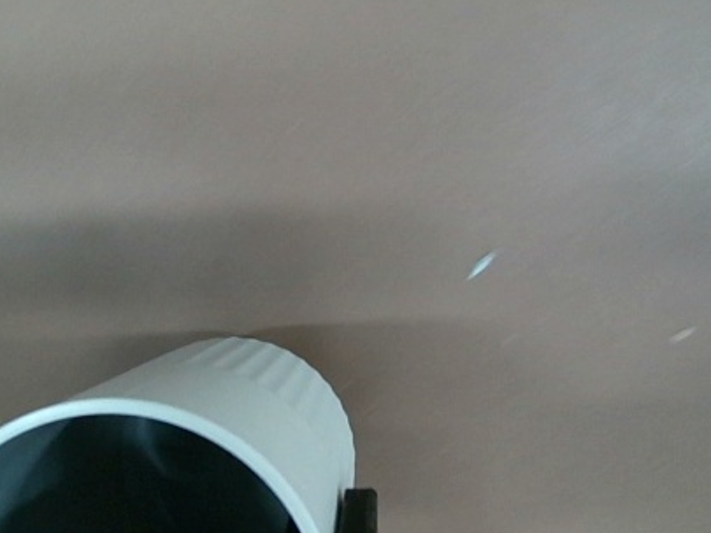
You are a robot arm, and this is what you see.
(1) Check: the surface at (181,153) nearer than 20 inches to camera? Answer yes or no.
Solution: yes
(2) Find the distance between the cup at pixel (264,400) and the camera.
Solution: roughly 6.5 inches
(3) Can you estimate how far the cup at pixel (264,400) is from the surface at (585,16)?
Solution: roughly 6.0 inches
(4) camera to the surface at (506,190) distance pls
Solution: roughly 8.7 inches
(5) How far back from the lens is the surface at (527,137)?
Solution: roughly 8.6 inches
